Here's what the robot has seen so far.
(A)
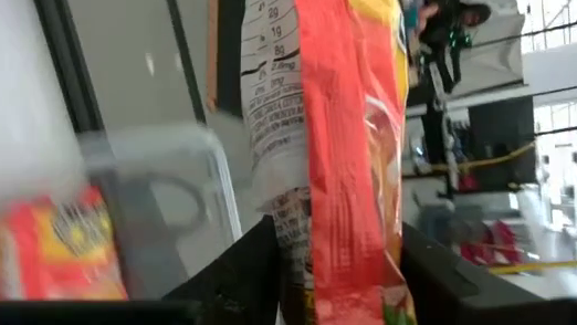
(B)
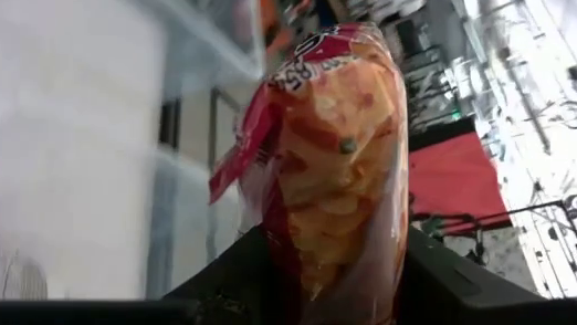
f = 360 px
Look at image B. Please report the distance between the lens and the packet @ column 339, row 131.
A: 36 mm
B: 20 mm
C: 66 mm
C
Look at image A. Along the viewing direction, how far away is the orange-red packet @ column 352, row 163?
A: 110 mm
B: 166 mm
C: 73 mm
C
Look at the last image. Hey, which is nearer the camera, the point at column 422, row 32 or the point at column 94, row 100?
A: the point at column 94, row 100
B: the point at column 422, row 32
A
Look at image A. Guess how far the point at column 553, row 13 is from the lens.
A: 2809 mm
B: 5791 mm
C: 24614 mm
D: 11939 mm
A
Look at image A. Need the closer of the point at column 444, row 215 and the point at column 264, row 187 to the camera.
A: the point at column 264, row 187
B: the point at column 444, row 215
A
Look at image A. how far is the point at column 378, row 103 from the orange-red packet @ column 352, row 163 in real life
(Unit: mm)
16 mm
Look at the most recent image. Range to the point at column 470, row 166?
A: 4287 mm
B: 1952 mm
A
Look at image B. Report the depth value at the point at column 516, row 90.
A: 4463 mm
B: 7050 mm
A
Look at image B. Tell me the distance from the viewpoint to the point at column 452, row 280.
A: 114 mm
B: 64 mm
B
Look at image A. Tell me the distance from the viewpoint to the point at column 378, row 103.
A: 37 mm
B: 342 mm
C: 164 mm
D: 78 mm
D
